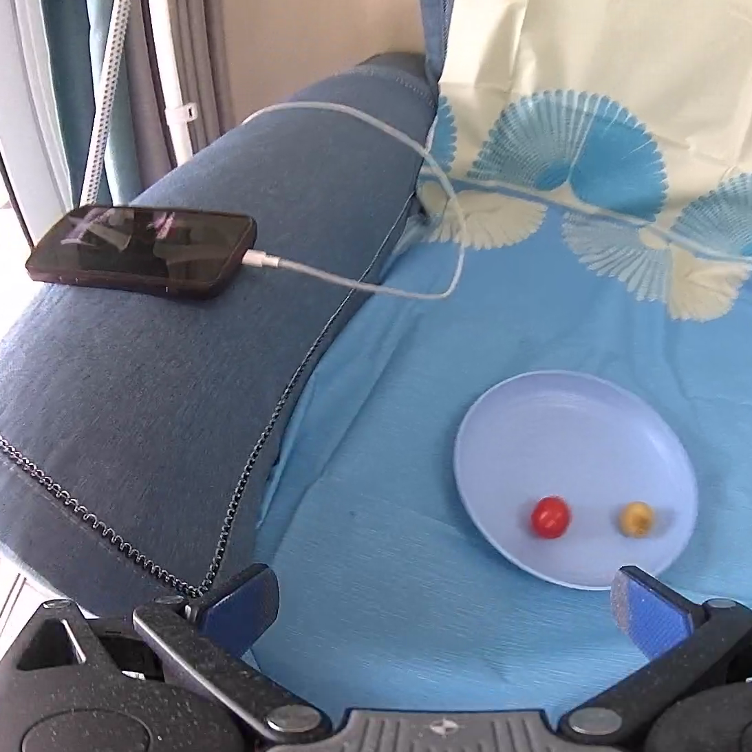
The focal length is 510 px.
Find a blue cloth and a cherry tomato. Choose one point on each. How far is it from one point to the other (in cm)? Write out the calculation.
Blue cloth: pixel (402, 609), depth ≈ 32.3 cm
Cherry tomato: pixel (552, 515), depth ≈ 35.3 cm
Gap across the image ≈ 11.8 cm
Depth gap = 35.3 − 32.3 = 3.0 cm
Total distance = √(gap across the image² + depth gap²) = √(11.8² + 3.0²) = 12.2 cm
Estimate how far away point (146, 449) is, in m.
0.234
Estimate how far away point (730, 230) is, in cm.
56.3
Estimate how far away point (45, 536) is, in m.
0.183
